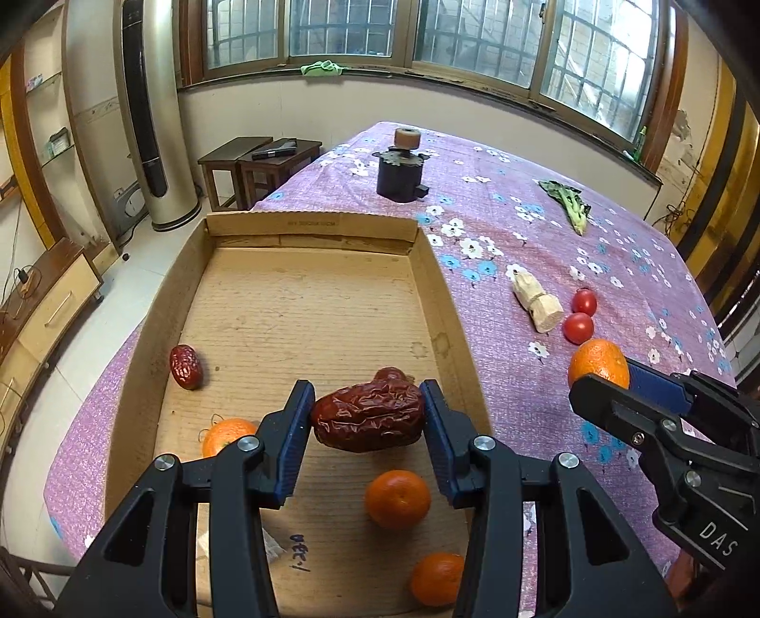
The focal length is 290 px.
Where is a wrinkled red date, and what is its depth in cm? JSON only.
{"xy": [368, 419], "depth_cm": 9.9}
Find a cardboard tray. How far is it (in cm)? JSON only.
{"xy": [313, 224], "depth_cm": 25.1}
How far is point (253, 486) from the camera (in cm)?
6.3
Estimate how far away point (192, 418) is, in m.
0.152
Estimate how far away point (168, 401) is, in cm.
15.5
